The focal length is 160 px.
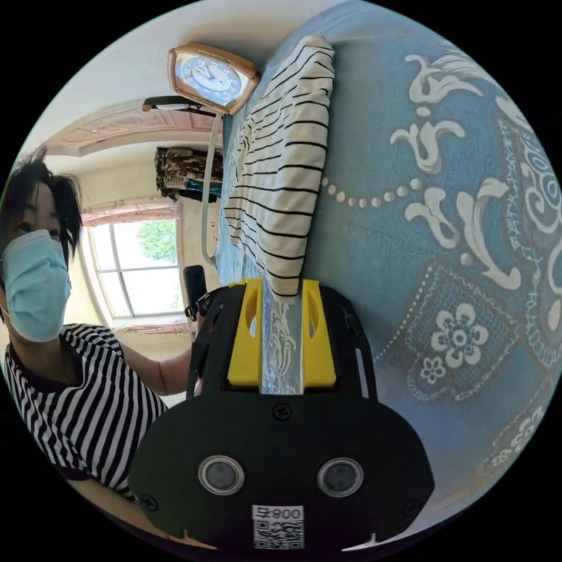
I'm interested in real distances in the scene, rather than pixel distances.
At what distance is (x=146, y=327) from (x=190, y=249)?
2.482m

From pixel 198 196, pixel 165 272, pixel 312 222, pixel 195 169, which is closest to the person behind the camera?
pixel 312 222

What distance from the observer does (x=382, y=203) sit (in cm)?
11.4

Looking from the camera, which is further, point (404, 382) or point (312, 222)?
point (312, 222)

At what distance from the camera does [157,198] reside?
2364mm

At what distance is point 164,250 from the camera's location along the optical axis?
3.070 metres

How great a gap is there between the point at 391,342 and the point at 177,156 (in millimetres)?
2674

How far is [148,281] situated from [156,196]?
6.728ft

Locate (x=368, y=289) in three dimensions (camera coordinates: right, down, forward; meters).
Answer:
(0.079, 0.007, 0.136)

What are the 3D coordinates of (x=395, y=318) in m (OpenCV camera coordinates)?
(0.094, 0.030, 0.113)

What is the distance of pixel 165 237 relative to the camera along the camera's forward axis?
9.597ft

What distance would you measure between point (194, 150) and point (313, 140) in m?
2.548

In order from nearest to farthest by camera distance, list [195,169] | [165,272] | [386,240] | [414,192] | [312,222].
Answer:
[414,192] → [386,240] → [312,222] → [195,169] → [165,272]

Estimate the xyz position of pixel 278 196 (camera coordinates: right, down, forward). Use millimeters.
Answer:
(-3, -98, 176)

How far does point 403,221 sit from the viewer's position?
0.328ft

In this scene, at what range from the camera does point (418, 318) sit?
9.6 cm

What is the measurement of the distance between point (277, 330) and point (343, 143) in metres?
0.305

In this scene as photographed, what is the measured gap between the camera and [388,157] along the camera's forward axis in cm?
9.7

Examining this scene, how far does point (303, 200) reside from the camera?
17.2 centimetres

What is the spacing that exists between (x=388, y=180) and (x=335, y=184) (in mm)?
63

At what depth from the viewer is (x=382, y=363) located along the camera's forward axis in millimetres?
122

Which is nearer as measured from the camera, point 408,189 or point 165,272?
point 408,189

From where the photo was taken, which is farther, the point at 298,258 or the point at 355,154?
the point at 298,258
